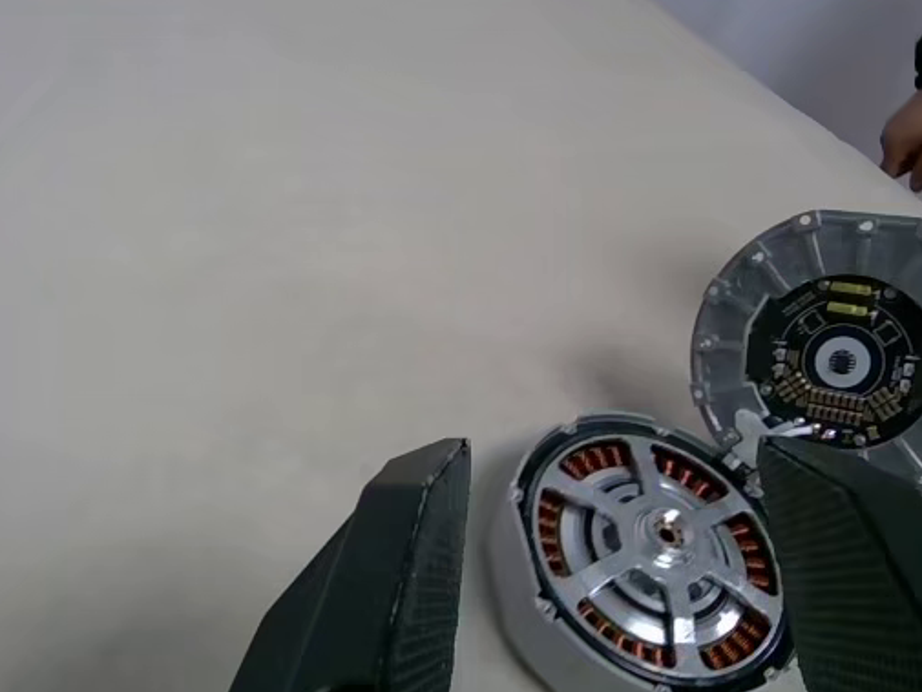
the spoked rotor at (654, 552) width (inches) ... 2.8
